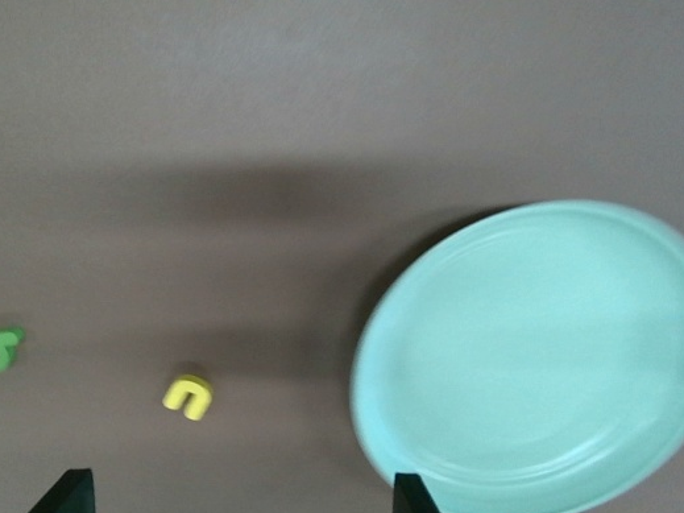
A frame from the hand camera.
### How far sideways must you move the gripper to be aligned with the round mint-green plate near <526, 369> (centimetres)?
right 15.6 centimetres

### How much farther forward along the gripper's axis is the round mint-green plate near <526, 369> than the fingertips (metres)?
about 0.137 metres

